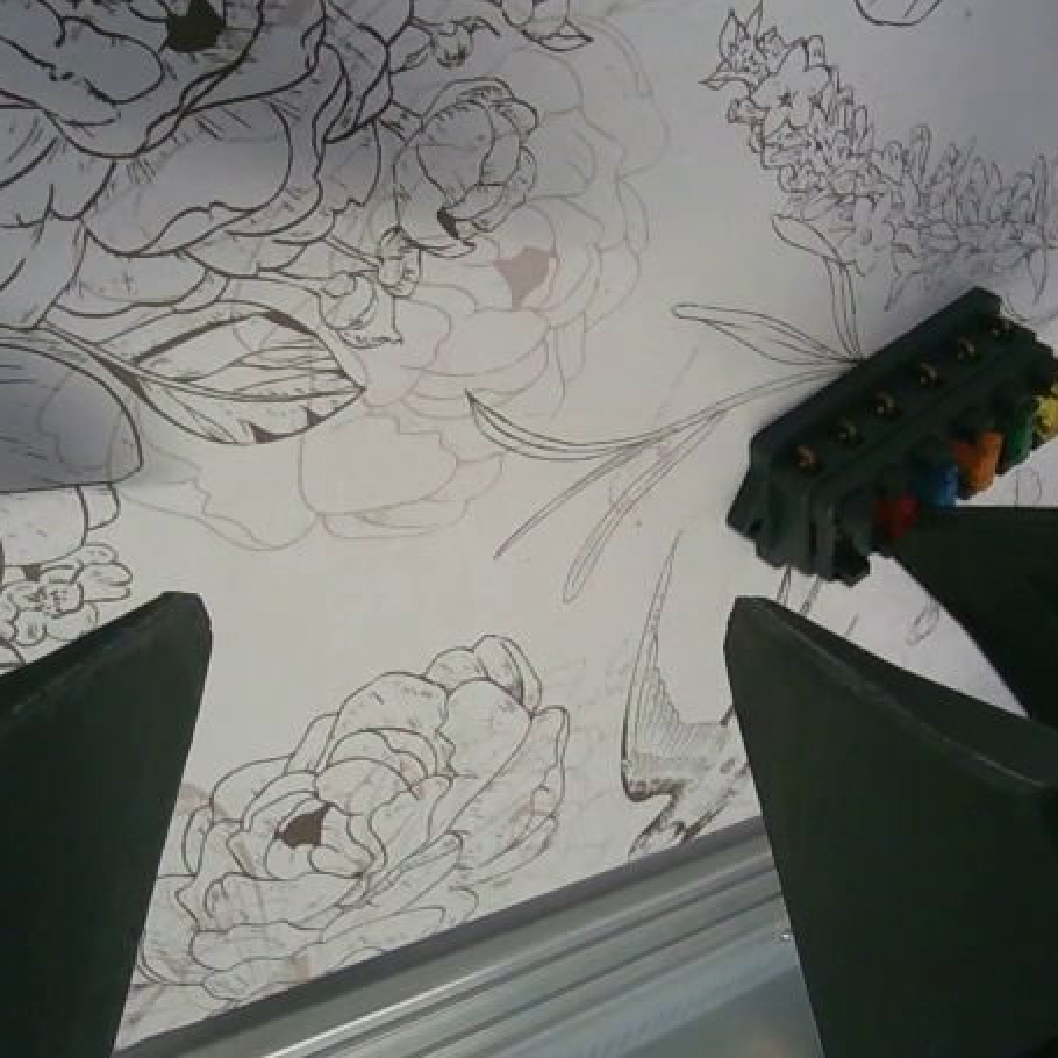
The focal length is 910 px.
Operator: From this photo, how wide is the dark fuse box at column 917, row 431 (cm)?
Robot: 4.5 cm
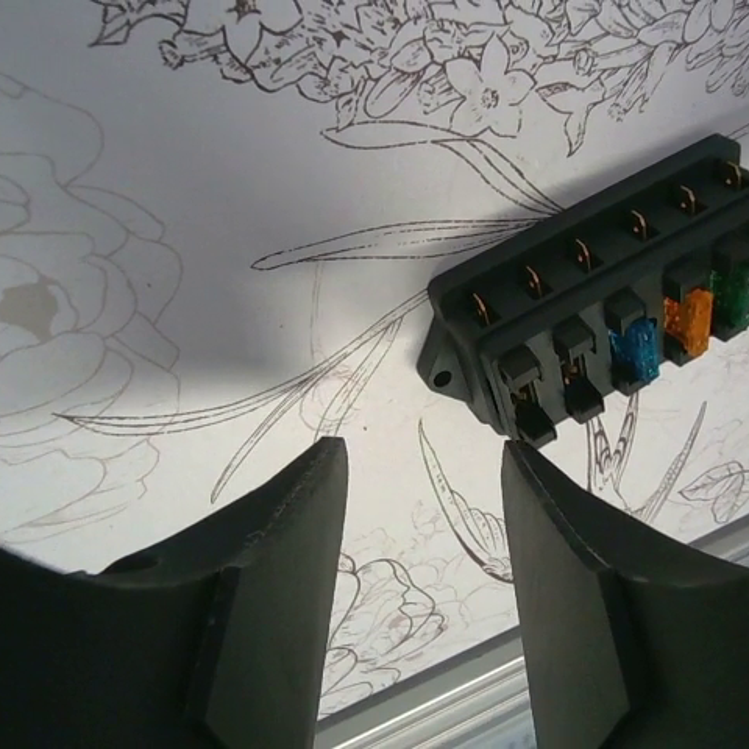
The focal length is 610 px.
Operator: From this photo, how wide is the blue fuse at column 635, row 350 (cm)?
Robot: 1.1 cm
